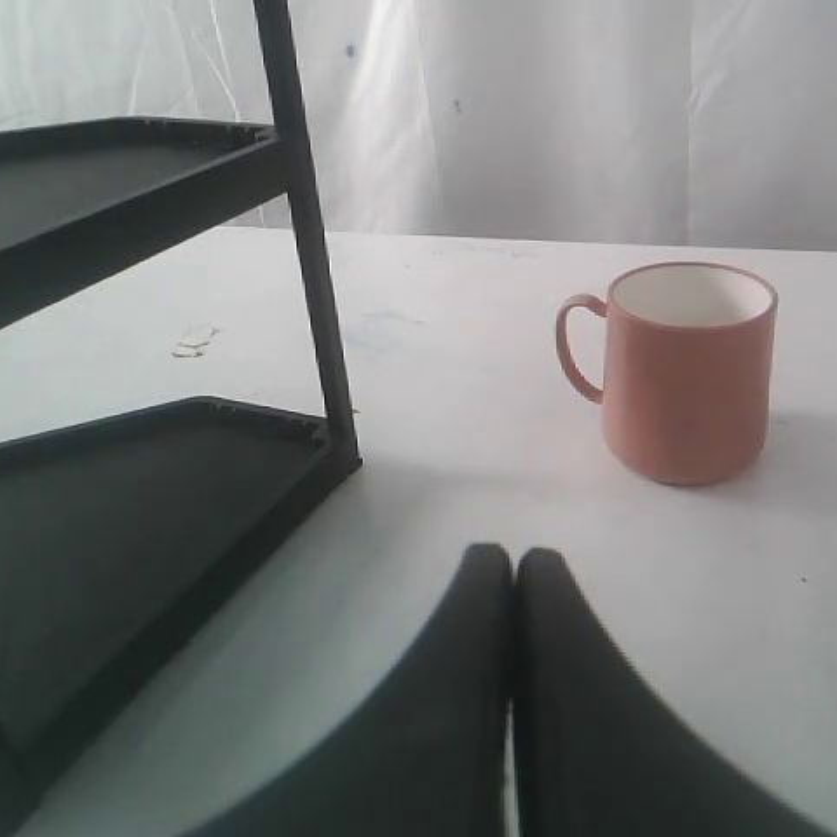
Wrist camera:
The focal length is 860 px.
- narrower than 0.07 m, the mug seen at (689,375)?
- no
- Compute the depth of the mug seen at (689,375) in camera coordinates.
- 39.9 cm
